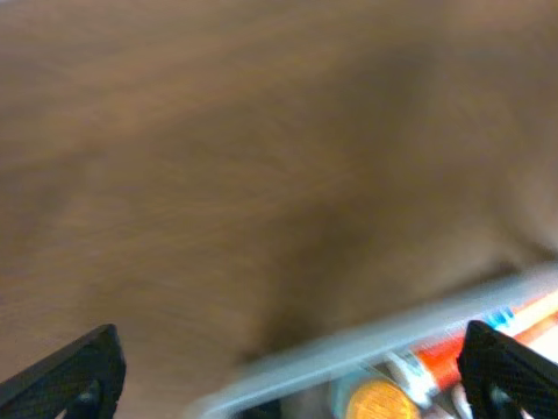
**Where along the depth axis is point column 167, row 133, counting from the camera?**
30.4 centimeters.

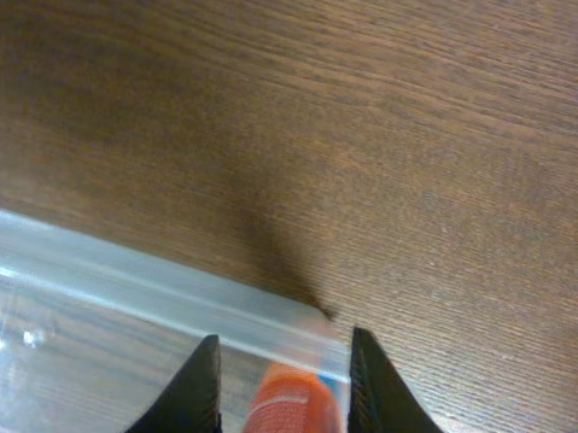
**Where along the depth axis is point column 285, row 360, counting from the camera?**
19.5 centimeters.

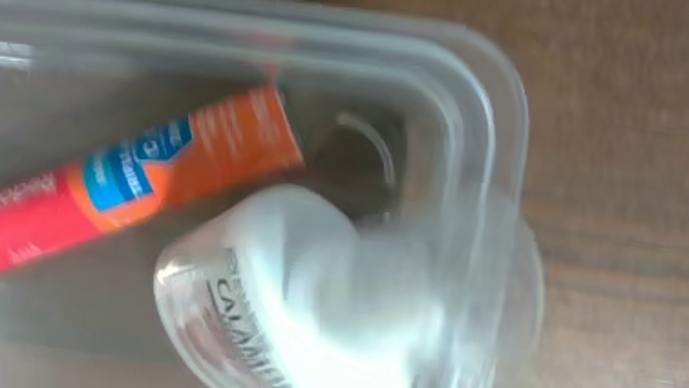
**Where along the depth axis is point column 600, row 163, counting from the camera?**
22.3 centimeters.

